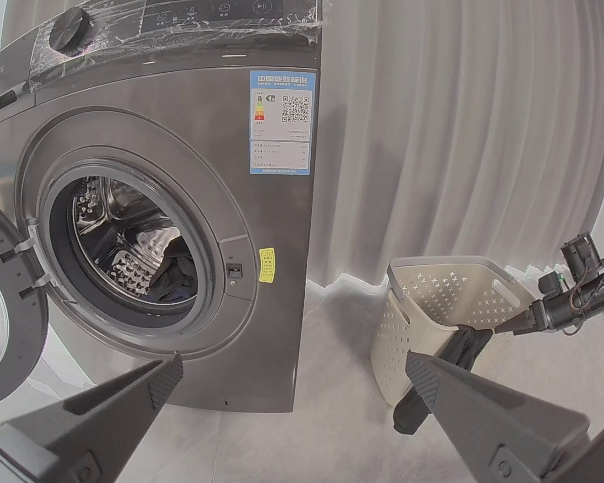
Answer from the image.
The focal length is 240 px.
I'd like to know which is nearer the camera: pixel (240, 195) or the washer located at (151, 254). Pixel (240, 195).
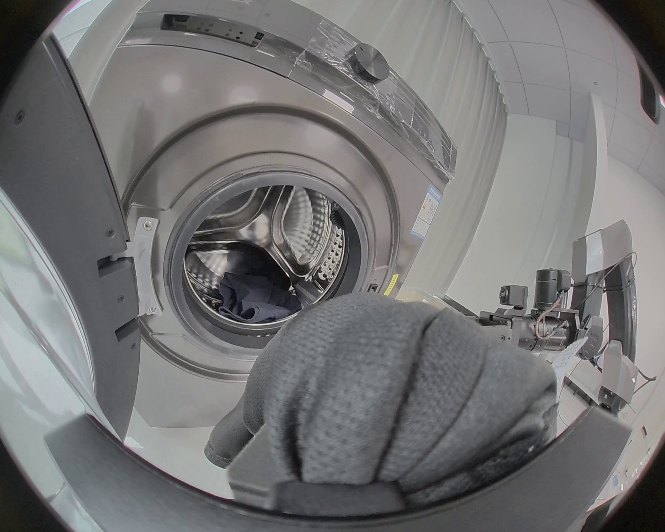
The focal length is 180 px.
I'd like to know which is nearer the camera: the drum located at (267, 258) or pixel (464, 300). The drum located at (267, 258).
